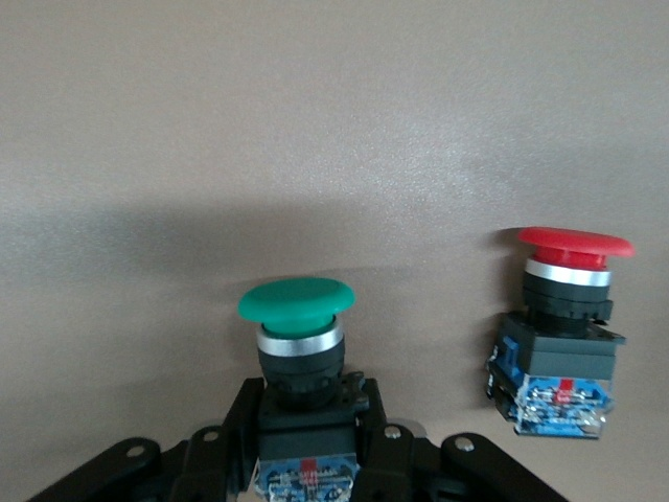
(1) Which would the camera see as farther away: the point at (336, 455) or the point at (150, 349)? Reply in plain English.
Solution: The point at (150, 349), it's more distant.
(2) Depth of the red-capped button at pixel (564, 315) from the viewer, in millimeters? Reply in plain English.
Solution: The red-capped button at pixel (564, 315) sits about 145 mm away.
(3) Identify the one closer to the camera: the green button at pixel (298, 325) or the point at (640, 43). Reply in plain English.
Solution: It looks like the green button at pixel (298, 325) is nearer.
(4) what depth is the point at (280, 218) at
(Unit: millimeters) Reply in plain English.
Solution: Its depth is about 162 mm.
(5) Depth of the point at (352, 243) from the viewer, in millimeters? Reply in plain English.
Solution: Estimated at 165 mm.
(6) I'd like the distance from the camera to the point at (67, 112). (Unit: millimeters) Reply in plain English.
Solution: The camera is 153 mm from the point at (67, 112).
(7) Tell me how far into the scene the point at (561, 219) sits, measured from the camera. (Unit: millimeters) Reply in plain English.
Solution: The camera is 168 mm from the point at (561, 219).
